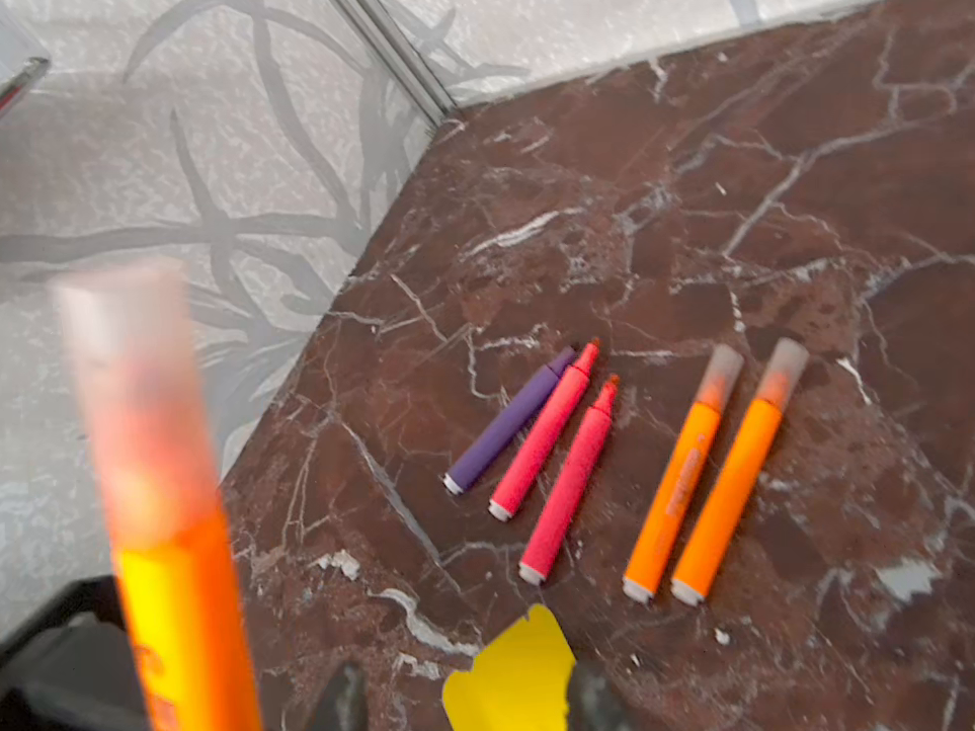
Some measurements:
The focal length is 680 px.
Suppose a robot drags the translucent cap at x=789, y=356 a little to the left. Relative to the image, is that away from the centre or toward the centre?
Toward the centre.

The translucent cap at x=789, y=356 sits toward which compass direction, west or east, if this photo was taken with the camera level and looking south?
West.

